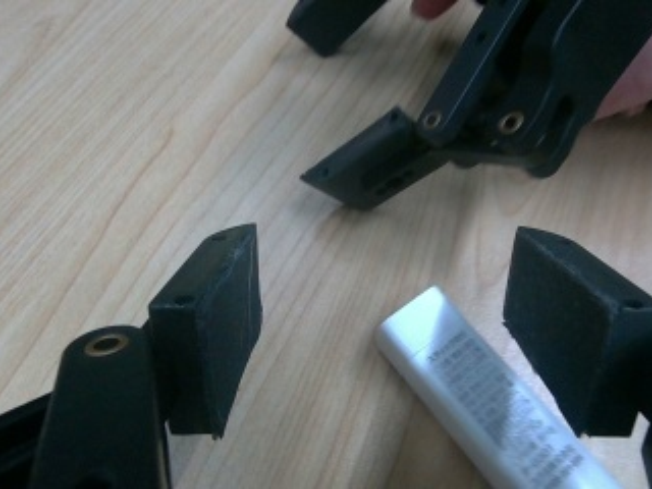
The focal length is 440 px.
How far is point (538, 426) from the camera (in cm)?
9.9
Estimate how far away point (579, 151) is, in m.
0.166
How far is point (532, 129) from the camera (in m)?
0.101
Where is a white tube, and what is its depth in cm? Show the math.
Location: (483, 408)
Opposite edges: (456, 443), (527, 382)
Apparent span = sqrt((527 - 456)**2 + (443 - 382)**2) = 94 px
True span ~ 2.3 cm
Depth = focal length * true span / apparent span = 440 * 2.3 / 94 = 10.8 cm
